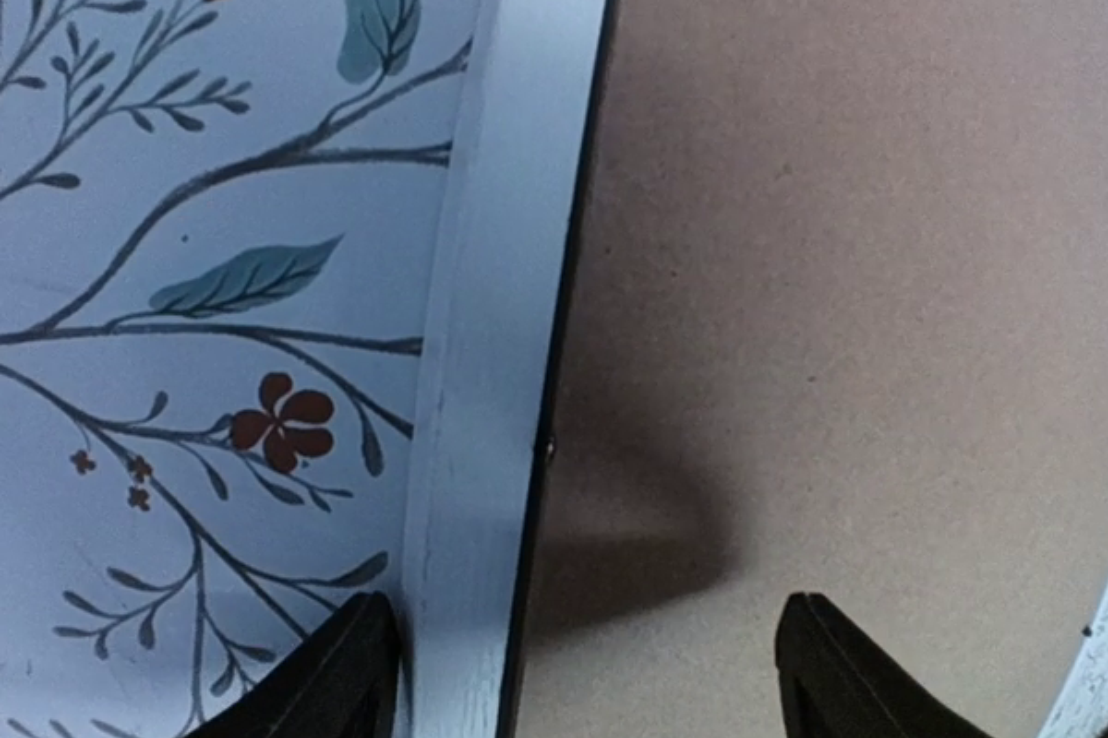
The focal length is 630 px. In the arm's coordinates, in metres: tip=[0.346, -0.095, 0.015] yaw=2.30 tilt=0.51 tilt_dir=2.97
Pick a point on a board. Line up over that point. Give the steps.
Board: at (868, 246)
Where the gripper would land: (568, 603)
Offset right in the picture ~ 0.067 m
Offset up in the picture ~ 0.060 m
Picture right, in the arm's axes = (cos(yaw), sin(yaw)) = (cos(2.30), sin(2.30)) = (-0.666, 0.746)
Picture up, in the arm's axes = (-sin(yaw), cos(yaw)) = (-0.746, -0.666)
Move = offset right * picture right + offset up * picture up = 0.067 * (-0.666, 0.746) + 0.060 * (-0.746, -0.666) = (-0.089, 0.010) m
Target = tip + move = (0.346, -0.095) + (-0.089, 0.010) = (0.257, -0.085) m
Length of the move = sqrt((-0.089)**2 + 0.010**2) = 0.090 m
Lined up to begin with (within 0.02 m)? 0.090 >= 0.02, so no
